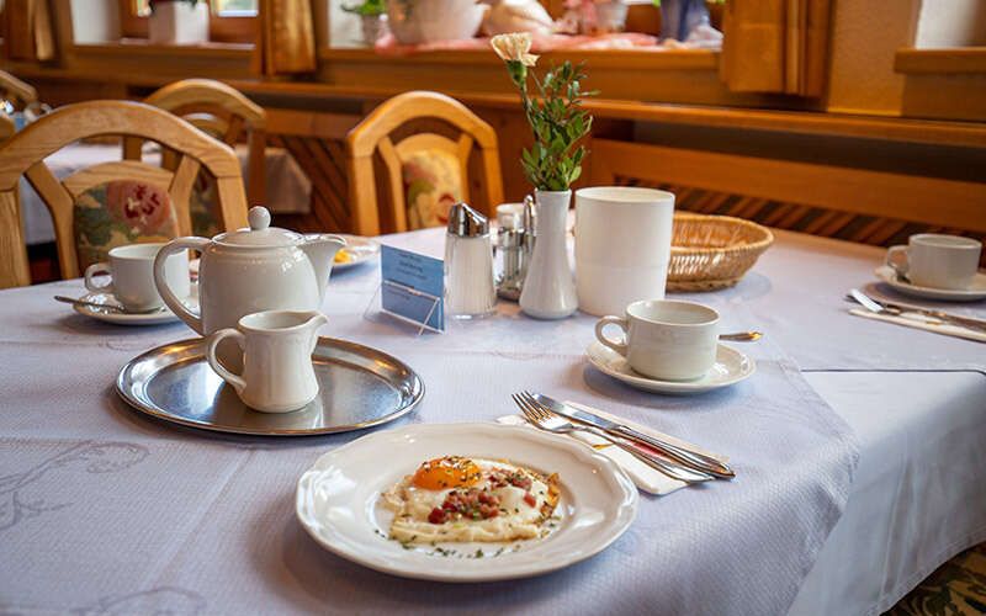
**Question:** depth of the silver knife at <640, 437>
I need it in inches. Round it. Number only.
**Answer:** 43

**Question:** What distance separates the white napkin at <623, 456> from the camera? I need it in inches. Round it. Number only.
**Answer:** 42

**Question:** Where along the depth axis is the silver fork at <567, 426>, counting from the camera? I need it in inches. Round it. Number only.
**Answer:** 44

**Question:** Which has the larger distance to the camera, the point at <147, 506> or the oval silver tray at <222, 409>?
**Answer:** oval silver tray at <222, 409>

